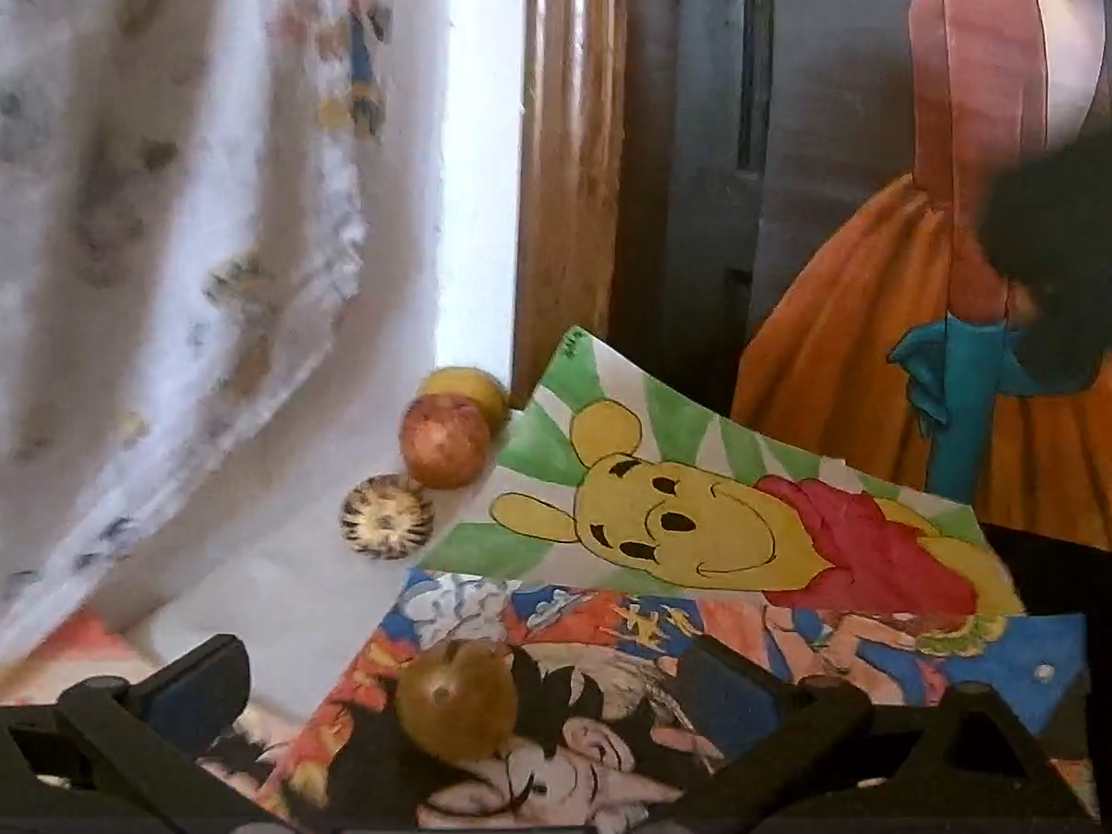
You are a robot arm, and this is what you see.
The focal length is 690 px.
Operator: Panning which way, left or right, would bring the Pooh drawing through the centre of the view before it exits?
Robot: right
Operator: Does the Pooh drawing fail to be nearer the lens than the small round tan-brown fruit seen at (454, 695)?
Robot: yes
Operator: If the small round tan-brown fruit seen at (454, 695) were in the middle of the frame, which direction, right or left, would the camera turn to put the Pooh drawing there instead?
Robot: right
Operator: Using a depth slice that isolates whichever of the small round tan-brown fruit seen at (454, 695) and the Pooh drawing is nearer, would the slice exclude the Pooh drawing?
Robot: yes
